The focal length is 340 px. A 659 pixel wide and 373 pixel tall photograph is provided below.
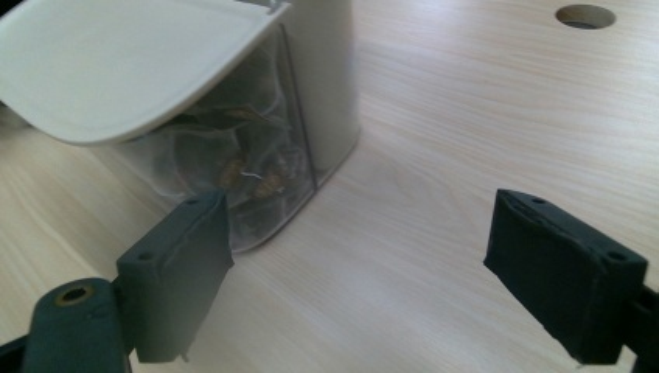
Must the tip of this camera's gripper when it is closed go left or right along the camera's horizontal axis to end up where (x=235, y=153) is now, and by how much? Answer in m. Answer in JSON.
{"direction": "left", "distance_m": 0.052}

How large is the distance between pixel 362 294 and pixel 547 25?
1.045 feet

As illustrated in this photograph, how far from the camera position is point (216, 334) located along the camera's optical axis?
0.179 metres

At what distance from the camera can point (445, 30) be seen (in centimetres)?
33.9

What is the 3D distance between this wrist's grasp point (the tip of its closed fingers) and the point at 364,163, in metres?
0.131

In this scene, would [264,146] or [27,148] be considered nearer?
[264,146]

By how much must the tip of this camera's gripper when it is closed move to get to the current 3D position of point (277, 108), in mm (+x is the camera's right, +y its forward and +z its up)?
(-33, 50, 44)

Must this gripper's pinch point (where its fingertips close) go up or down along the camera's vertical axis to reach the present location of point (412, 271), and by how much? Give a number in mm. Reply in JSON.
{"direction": "down", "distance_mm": 41}

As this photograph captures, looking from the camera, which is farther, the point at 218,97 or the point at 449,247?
the point at 449,247

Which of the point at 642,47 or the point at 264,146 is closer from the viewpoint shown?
the point at 264,146

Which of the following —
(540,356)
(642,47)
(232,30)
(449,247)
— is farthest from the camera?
(642,47)

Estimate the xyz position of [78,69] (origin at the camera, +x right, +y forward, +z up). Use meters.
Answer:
(-0.106, 0.142, 0.050)

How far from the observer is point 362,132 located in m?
0.260

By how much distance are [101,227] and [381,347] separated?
20.2cm

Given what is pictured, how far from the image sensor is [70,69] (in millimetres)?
143

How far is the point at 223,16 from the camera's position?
0.453ft

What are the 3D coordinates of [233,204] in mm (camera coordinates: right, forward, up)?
(-48, 171, -9)

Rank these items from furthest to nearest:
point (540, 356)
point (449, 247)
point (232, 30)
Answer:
point (449, 247)
point (540, 356)
point (232, 30)

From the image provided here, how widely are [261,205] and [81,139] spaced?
0.294 feet

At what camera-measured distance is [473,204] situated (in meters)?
0.210

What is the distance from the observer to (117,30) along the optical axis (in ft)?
0.499

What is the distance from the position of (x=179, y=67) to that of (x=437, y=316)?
6.45 inches

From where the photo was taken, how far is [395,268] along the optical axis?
7.50 inches

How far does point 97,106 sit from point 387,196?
6.37 inches

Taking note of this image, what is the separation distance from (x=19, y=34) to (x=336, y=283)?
0.682 ft

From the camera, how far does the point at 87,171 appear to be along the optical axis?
0.888ft

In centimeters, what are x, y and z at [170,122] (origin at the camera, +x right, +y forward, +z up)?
(-6.2, 13.1, 2.5)
